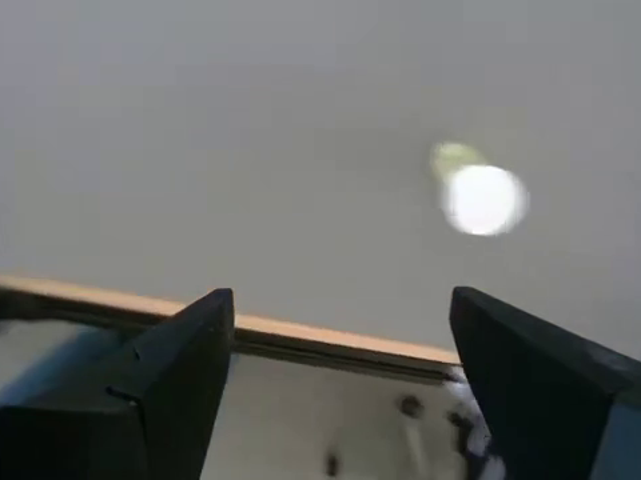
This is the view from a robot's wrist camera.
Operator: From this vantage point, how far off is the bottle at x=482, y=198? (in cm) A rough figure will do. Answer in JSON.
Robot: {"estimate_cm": 16}
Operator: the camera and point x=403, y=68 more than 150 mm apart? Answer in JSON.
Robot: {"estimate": true}
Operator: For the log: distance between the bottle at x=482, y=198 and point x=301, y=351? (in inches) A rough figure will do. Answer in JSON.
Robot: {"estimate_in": 6}
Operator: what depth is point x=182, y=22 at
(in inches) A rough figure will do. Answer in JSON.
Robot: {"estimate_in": 8}
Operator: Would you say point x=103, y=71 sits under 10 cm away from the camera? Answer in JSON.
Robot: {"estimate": false}
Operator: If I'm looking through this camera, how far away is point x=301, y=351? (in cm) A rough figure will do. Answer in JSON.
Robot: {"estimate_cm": 27}
